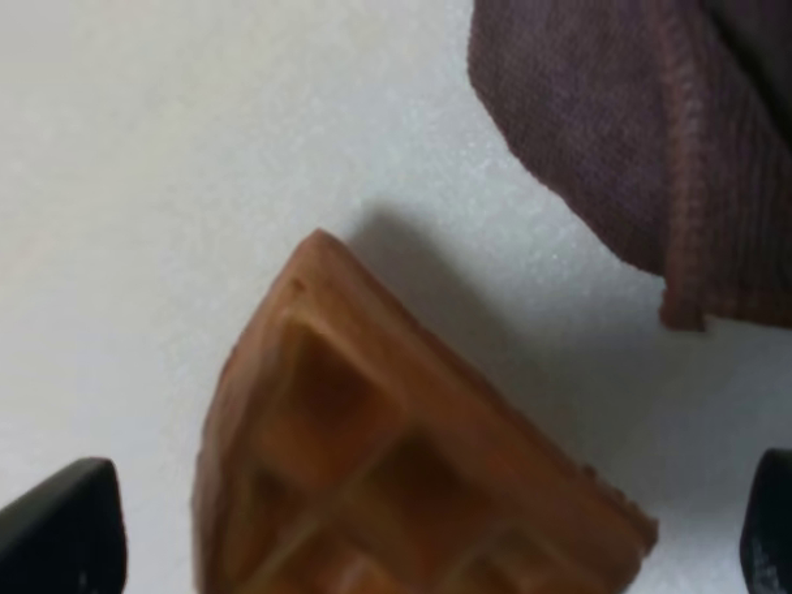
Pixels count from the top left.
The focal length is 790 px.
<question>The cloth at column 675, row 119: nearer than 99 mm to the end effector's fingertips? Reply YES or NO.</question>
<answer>YES</answer>
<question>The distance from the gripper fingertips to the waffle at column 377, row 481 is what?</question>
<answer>0.5 in</answer>
